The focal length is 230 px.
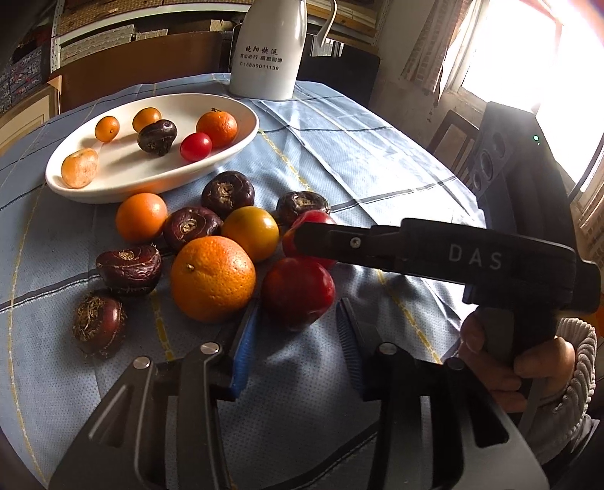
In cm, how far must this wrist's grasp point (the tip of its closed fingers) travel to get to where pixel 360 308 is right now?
4.8

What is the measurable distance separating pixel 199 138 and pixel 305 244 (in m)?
0.152

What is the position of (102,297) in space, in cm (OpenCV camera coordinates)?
(-10.7, 2.7, 9.1)

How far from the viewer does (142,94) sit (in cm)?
34.7

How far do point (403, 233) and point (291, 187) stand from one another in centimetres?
15.6

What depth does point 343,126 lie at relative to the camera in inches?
14.60

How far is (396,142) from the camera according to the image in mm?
369

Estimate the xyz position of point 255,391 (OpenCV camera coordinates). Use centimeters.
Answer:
(-2.3, 7.6, 10.5)

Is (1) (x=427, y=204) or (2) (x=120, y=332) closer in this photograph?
(2) (x=120, y=332)

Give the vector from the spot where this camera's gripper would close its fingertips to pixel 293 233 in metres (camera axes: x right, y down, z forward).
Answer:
(-0.002, -0.043, 0.007)

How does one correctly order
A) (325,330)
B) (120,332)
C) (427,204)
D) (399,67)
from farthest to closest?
(399,67) → (427,204) → (325,330) → (120,332)

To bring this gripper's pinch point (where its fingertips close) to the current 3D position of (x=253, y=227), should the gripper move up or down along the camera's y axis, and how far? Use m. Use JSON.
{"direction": "up", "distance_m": 0.047}

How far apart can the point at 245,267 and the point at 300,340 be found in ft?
0.179

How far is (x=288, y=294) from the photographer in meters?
0.109

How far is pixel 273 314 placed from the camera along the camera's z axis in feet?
0.381

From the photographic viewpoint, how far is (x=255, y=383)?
108mm

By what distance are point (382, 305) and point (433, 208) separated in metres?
0.184

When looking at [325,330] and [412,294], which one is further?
[412,294]

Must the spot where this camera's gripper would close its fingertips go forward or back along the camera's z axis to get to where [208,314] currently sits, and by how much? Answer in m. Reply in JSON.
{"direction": "back", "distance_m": 0.027}

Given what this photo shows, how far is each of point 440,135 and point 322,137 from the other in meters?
0.545

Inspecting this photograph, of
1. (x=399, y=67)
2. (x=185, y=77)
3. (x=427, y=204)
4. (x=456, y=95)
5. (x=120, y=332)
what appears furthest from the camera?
(x=399, y=67)

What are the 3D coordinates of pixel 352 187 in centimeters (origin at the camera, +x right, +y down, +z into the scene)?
(5.8, -6.6, 24.4)

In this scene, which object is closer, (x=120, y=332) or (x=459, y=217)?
(x=120, y=332)

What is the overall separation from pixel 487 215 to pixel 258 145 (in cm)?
25.2

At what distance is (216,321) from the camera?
0.360 feet

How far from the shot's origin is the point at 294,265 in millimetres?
119

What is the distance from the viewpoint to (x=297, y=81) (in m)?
0.529
